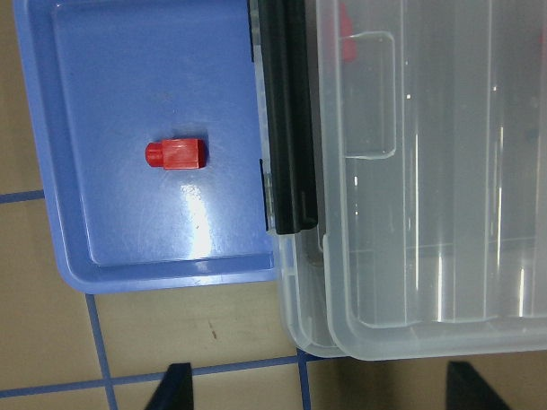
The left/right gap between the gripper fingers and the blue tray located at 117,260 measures 21.0cm to the left.
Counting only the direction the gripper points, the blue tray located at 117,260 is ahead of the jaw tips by 31.5cm.
